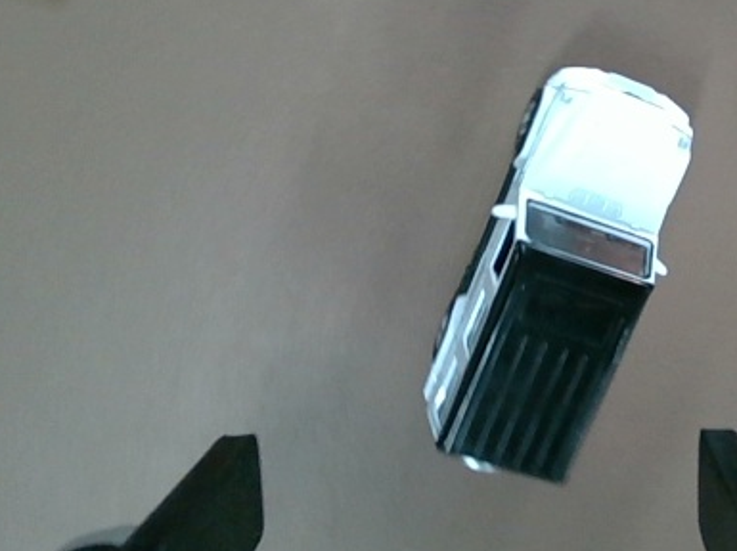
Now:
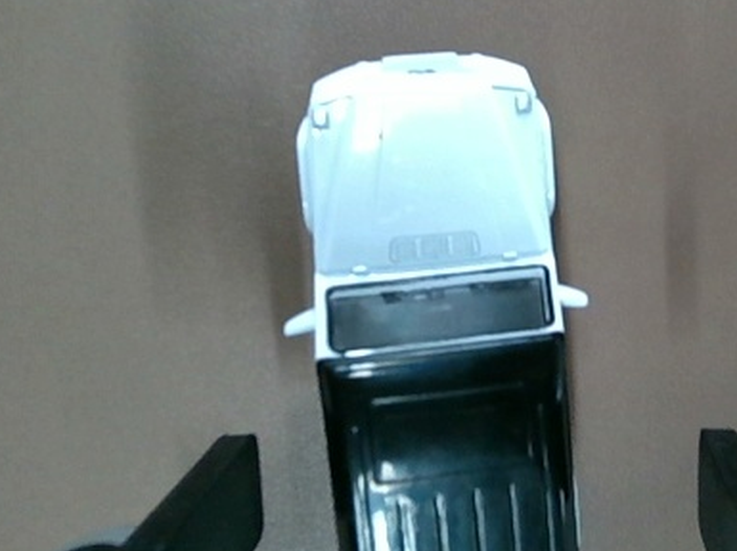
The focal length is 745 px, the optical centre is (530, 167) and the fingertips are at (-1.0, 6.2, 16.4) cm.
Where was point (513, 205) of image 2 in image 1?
[651, 199]
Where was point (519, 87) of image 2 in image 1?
[686, 132]
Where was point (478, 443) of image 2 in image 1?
[581, 323]
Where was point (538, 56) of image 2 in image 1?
[694, 119]
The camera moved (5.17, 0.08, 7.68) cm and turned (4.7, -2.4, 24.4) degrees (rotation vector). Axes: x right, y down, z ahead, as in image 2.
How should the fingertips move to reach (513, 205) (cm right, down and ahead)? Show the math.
Match in image 1: (651, 199)
Lens distortion: small
Without the rotation = (651, 199) rotated by (-4.7, 2.4, -24.4) degrees = (698, 199)
Parallax in x = 698 - 513 = 185 px
Pixels from centre = 698 - 530 = 168 px
Depth = (focal length × move right - pixels from centre × move ahead) / parallax = (745 × 5.17 - 168 × 7.68) / 185 = (3851.65 - 1290.24) / 185 = 2561.41 / 185 = 13.8 cm
Right of the camera = (x - centre x) × depth / focal length = (513 - 530) × 13.8 / 745 = -0.3 cm
Down from the camera = (y - centre y) × depth / focal length = (205 - 167) × 13.8 / 745 = 0.7 cm
From the fingertips = (right, down, depth) - fingertips = (-0.3, 0.7, 13.8) - (-1.0, 6.2, 16.4) = (0.7, -5.5, -2.6) cm
Between the fingers? no
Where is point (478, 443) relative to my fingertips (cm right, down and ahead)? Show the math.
Match in image 1: (581, 323)
Lens distortion: small
Without the rotation = (581, 323) rotated by (-4.7, 2.4, -24.4) degrees = (687, 344)
Parallax in x = 687 - 478 = 209 px
Pixels from centre = 687 - 530 = 157 px
Depth = (focal length × move right - pixels from centre × move ahead) / parallax = (745 × 5.17 - 157 × 7.68) / 209 = (3851.65 - 1205.76) / 209 = 2645.89 / 209 = 12.7 cm
Right of the camera = (x - centre x) × depth / focal length = (478 - 530) × 12.7 / 745 = -0.9 cm
Down from the camera = (y - centre y) × depth / focal length = (443 - 167) × 12.7 / 745 = 4.7 cm
From the fingertips = (right, down, depth) - fingertips = (-0.9, 4.7, 12.7) - (-1.0, 6.2, 16.4) = (0.1, -1.5, -3.7) cm
Between the fingers? no
